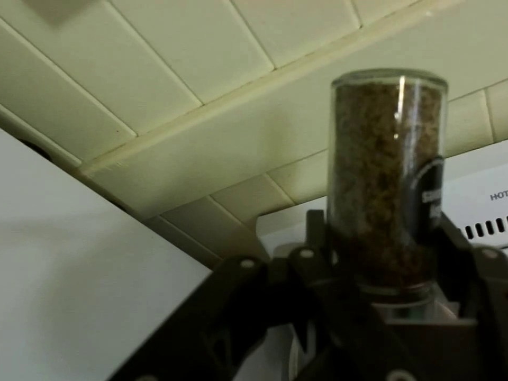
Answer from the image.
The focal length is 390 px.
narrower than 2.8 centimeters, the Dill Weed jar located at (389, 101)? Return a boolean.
False

